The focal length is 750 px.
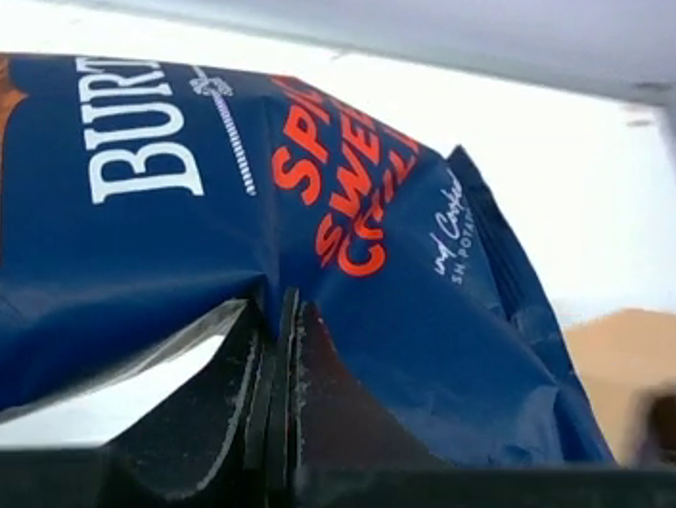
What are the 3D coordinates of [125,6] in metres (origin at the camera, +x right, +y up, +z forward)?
(-0.172, 0.200, 0.591)

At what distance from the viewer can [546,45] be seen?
0.800m

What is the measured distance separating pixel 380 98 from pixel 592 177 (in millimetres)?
265

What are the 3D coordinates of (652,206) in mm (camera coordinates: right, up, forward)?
(349, 54, 835)

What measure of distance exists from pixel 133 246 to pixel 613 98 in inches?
33.85

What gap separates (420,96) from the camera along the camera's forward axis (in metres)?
0.715

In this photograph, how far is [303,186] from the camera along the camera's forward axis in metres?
0.160

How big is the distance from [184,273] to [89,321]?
19 mm

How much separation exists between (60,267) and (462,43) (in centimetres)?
69.5

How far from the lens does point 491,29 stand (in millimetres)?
759

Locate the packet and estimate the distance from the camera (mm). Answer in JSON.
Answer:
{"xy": [171, 242], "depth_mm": 140}

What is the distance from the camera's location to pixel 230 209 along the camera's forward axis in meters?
0.148

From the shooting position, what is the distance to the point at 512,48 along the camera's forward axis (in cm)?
79.4

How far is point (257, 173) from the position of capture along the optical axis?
15.5cm

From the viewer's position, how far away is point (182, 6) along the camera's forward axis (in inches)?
24.35

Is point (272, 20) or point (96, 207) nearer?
point (96, 207)
